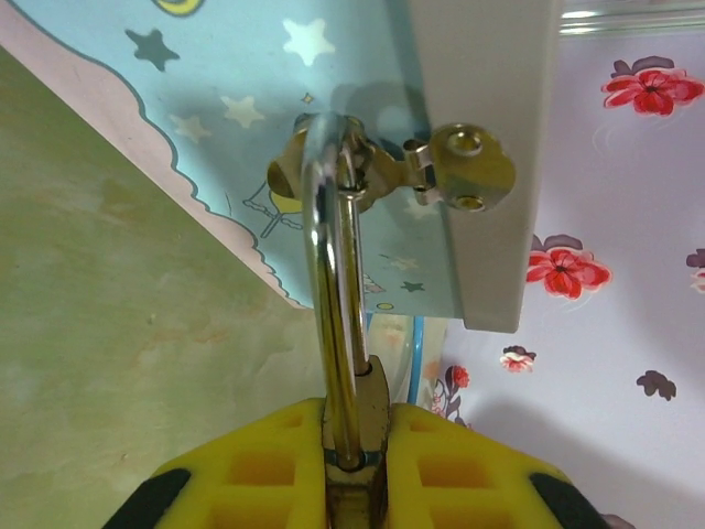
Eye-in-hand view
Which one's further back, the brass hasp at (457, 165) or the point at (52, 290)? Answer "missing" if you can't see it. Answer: the point at (52, 290)
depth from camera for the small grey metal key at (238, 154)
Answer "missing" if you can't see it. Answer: missing
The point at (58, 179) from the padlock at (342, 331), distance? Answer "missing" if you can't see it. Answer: 2.6 inches
